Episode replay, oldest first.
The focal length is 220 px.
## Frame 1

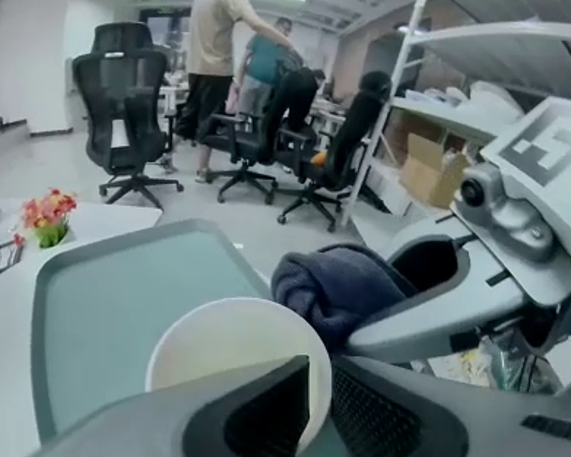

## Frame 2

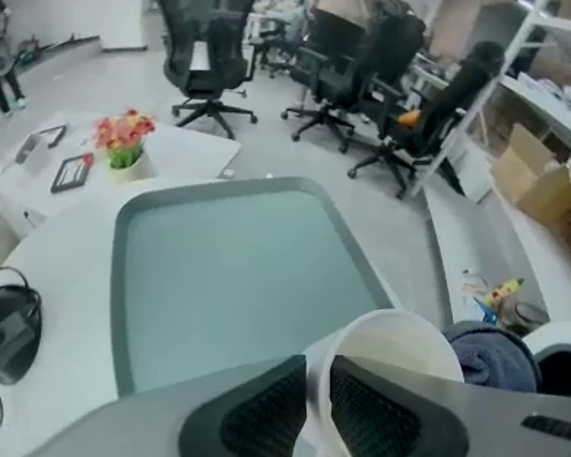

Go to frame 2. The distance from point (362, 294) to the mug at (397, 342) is 0.10 metres.
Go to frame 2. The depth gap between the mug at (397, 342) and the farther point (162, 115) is 1.52 metres.
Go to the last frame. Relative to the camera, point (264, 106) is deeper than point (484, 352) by 1.86 metres.
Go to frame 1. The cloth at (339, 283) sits 0.12 metres from the camera.
